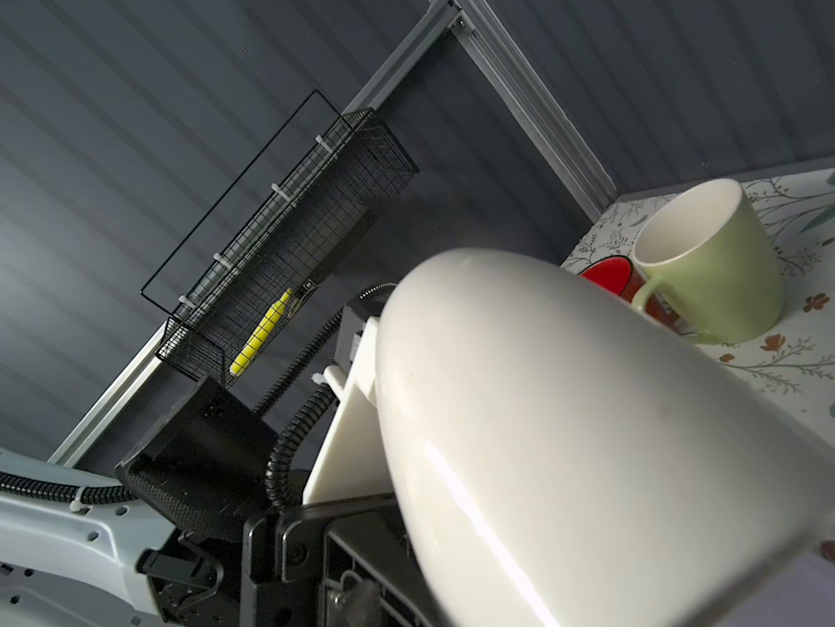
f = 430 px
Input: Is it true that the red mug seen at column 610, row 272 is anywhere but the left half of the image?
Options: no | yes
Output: yes
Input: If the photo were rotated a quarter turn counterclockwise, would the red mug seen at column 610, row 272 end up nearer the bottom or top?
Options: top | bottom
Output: top
